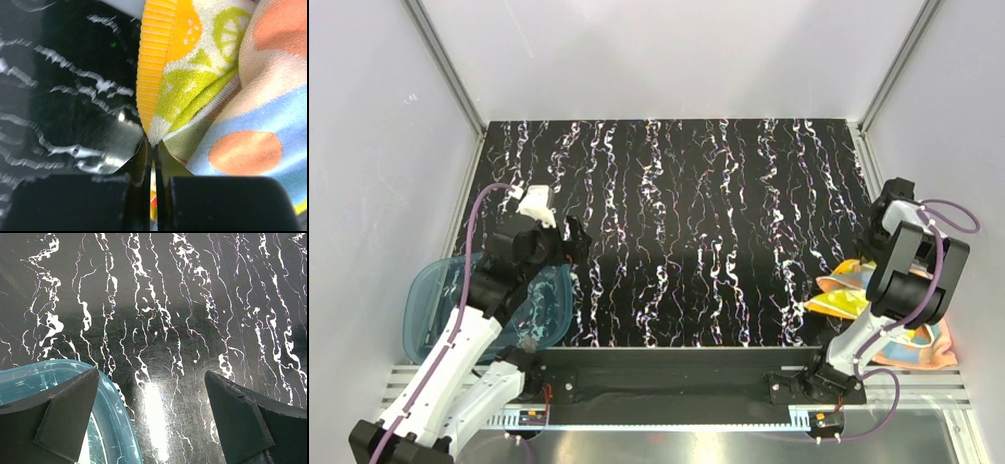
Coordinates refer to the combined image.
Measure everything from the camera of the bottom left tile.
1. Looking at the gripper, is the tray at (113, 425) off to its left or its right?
I'd say left.
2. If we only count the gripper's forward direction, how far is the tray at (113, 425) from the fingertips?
1.9 cm forward.
